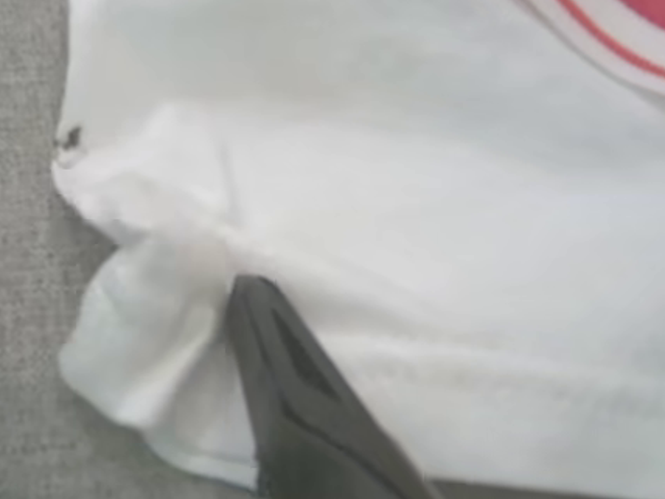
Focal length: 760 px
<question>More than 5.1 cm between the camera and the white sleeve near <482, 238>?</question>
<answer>yes</answer>
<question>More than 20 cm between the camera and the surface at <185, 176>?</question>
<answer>no</answer>
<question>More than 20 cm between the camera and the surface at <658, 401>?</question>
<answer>no</answer>
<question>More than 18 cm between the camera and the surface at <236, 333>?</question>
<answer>no</answer>
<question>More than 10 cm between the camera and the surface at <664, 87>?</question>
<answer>yes</answer>
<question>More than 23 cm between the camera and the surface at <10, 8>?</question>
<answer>no</answer>
